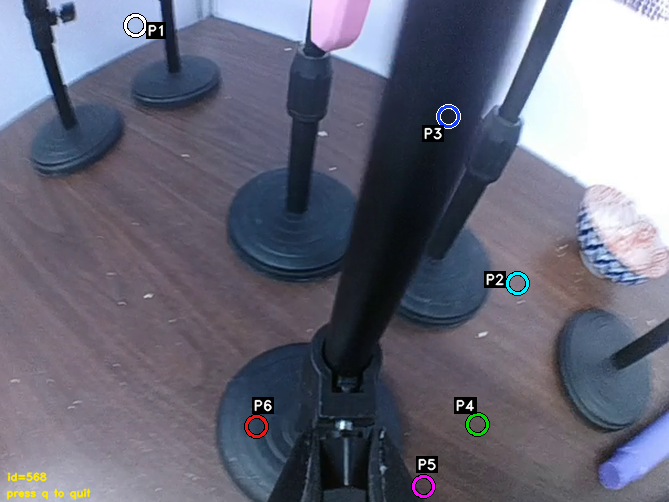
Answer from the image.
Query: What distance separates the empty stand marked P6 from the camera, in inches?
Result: 8 inches
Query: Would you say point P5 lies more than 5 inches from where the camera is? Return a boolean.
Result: true
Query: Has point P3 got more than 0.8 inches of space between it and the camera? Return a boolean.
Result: true
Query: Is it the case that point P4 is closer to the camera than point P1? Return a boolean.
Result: true
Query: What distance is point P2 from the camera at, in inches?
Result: 12 inches
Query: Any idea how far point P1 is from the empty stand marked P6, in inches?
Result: 25 inches
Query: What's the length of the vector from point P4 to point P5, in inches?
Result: 2 inches
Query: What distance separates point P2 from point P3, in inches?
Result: 12 inches
